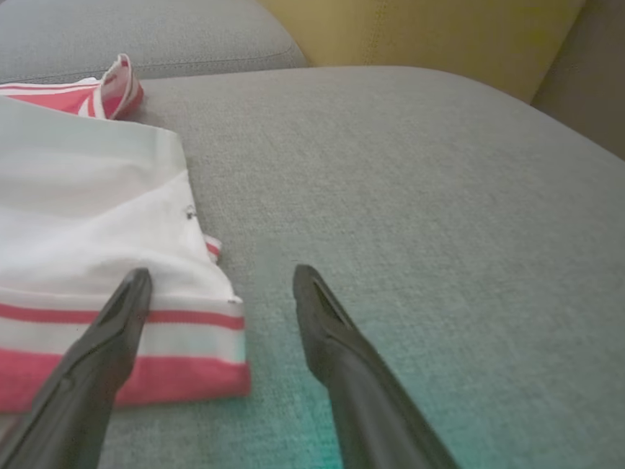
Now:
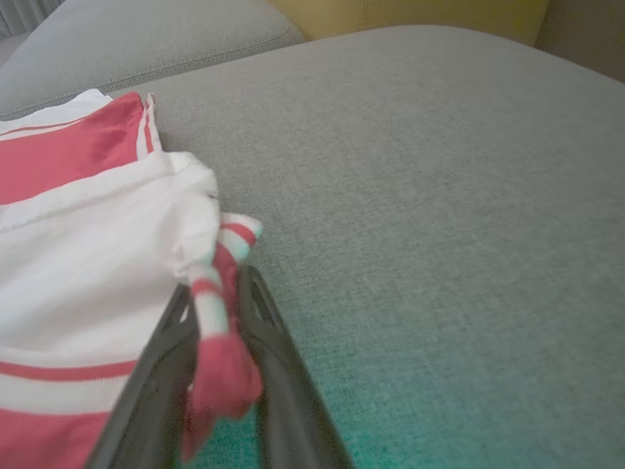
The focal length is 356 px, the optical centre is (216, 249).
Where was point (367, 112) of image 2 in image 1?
[397, 174]
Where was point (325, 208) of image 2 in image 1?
[355, 311]
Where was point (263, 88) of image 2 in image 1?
[271, 118]
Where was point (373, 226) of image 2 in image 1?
[419, 352]
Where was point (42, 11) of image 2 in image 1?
out of view
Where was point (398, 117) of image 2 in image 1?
[434, 187]
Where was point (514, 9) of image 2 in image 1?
[518, 69]
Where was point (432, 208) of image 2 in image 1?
[490, 333]
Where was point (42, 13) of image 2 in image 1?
out of view
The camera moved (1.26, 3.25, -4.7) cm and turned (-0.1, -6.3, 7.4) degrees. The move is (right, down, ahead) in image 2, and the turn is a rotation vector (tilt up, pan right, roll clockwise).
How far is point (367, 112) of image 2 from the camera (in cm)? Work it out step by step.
Same point in image 1: (397, 174)
Lens distortion: small
Corrected for the turn = (397, 174) rotated by (0.1, 6.3, -7.4) degrees = (437, 142)
Shift in x = 437 - 367 = 70 px
Pixels from centre = 437 - 216 = 221 px
Depth = (focal length * move right - pixels from centre * move ahead) / shift = (356 * 1.26 - 221 * (-4.7)) / 70 = (448.56 - (-1038.7)) / 70 = 1487.26 / 70 = 21.2 cm
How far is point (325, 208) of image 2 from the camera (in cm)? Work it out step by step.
Same point in image 1: (355, 311)
Lens distortion: small
Corrected for the turn = (355, 311) rotated by (0.1, 6.3, -7.4) degrees = (410, 292)
Shift in x = 410 - 325 = 85 px
Pixels from centre = 410 - 216 = 194 px
Depth = (focal length * move right - pixels from centre * move ahead) / shift = (356 * 1.26 - 194 * (-4.7)) / 85 = (448.56 - (-911.8)) / 85 = 1360.36 / 85 = 16.0 cm
